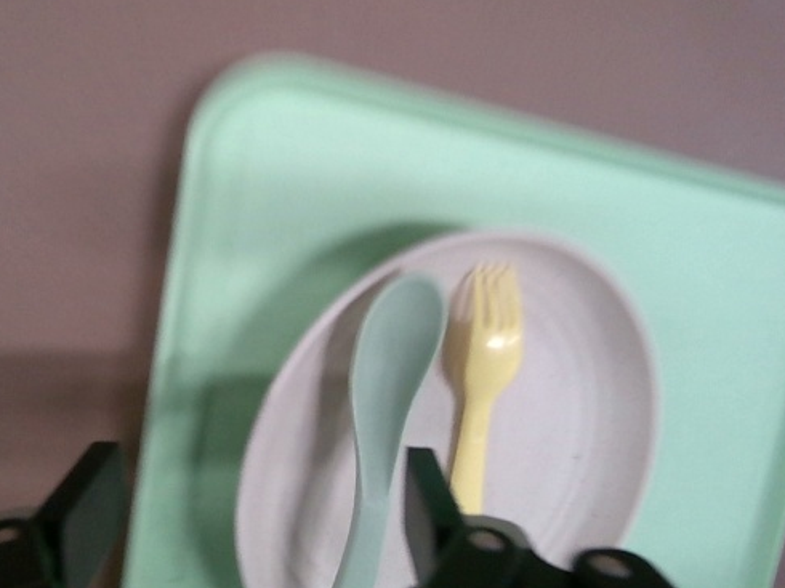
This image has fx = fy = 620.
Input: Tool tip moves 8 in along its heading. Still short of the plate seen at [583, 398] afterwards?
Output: No.
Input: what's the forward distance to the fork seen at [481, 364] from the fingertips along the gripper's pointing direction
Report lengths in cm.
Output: Roughly 8.4 cm.
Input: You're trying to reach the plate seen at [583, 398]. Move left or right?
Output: Right.
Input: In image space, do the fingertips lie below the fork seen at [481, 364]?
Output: Yes.
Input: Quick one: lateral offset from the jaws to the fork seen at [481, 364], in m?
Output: 0.082 m right.
